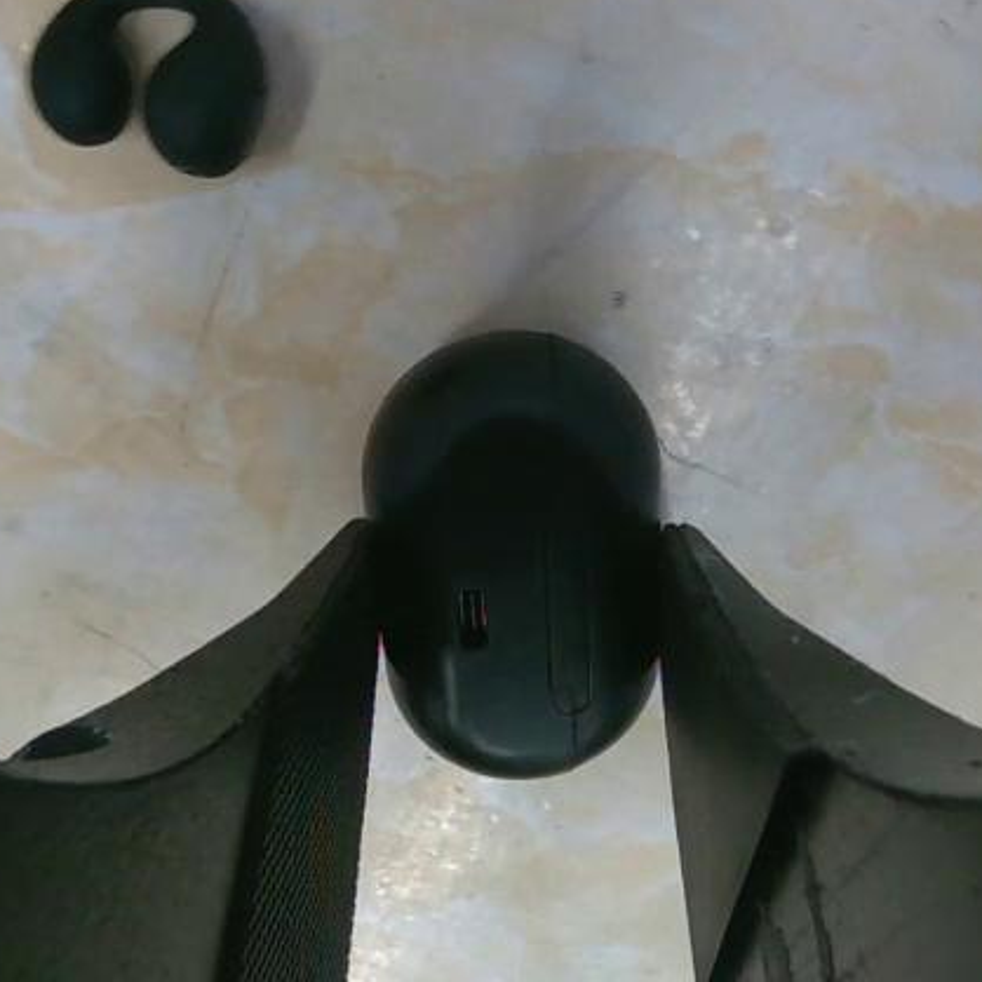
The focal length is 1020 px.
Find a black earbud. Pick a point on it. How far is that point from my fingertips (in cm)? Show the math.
Where the fingertips would meet: pixel (523, 550), depth ≈ 14.9 cm
Black earbud: pixel (205, 83), depth ≈ 11.7 cm
Ahead = object depth - fingertip depth = 11.7 - 14.9 = -3.2 cm
Right of the fingertips ≈ -3.7 cm
Down from the fingertips ≈ -5.8 cm
Distance = √(ahead² + right² + down²) = √((-3.2)² + (-3.7)² + (-5.8)²) = 7.6 cm
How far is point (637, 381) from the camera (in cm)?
14.7
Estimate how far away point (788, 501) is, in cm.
15.7
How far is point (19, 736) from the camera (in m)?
0.16
